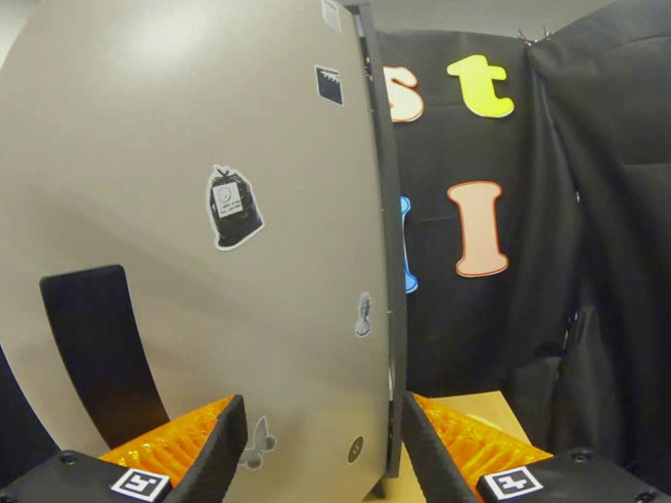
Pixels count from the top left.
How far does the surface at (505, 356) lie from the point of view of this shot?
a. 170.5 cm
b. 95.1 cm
b
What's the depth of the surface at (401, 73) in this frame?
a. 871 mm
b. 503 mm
a
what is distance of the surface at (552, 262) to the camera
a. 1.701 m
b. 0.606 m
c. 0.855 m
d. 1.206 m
c
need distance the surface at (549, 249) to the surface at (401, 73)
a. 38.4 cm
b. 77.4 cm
b
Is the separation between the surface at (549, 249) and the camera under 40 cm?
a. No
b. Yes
a
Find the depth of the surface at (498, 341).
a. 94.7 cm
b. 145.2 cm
a
